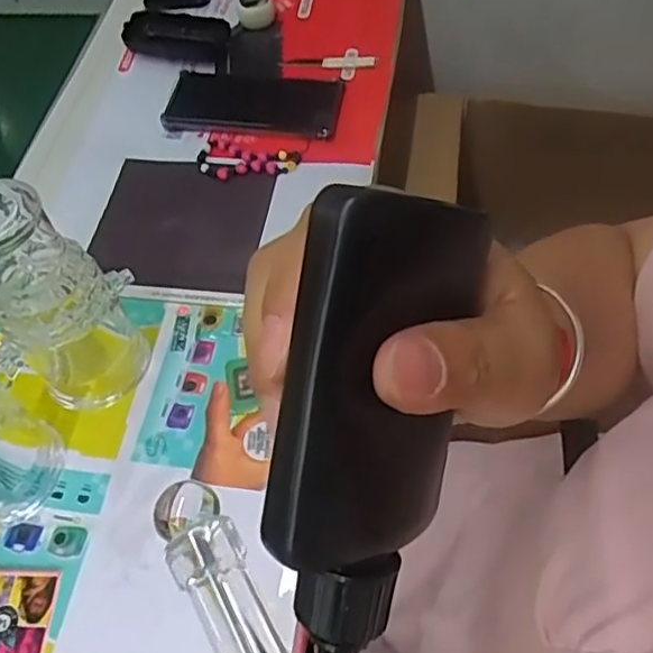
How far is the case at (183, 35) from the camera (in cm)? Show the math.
Endpoints: (122, 28), (229, 45)
Physical size ≈ 11.2 cm
Size in the image = sqrt((229 - 122)^2 + (45 - 28)^2) = 108 px
Focal length ≈ 670 px
Distance = focal length * physical size / size in the image = 670 * 11.2 / 108 = 69.5 cm
